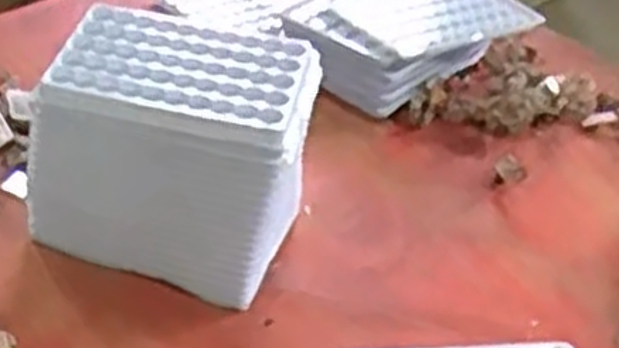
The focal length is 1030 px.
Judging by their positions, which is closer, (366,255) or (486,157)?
(366,255)

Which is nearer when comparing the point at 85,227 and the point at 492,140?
the point at 85,227

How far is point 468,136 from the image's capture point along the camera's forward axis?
27.44 inches

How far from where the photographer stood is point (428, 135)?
694 mm

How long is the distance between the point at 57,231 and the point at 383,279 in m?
0.180

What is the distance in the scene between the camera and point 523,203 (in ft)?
2.123

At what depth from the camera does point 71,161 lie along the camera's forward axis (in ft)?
1.670

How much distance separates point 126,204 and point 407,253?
168 millimetres

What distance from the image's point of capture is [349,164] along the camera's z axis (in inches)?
25.40

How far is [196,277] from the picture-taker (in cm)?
53.0

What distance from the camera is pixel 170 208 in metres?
0.515

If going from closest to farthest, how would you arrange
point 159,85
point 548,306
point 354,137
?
point 159,85 < point 548,306 < point 354,137

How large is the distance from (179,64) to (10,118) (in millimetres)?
147

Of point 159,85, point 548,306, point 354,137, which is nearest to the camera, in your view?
point 159,85

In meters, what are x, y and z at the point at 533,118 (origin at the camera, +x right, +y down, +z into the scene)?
(0.147, -0.036, 0.709)

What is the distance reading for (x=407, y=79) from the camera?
688 millimetres

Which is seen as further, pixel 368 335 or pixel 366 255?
pixel 366 255

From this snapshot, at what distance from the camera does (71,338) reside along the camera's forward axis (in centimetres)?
49.9

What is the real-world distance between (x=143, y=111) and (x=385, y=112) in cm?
23.7

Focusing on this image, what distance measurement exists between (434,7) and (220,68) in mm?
252

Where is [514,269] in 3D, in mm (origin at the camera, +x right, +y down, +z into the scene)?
(115, 54, 593)

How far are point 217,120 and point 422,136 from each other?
0.758 ft

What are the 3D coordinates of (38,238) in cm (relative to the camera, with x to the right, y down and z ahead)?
(-14.5, 3.4, 54.1)
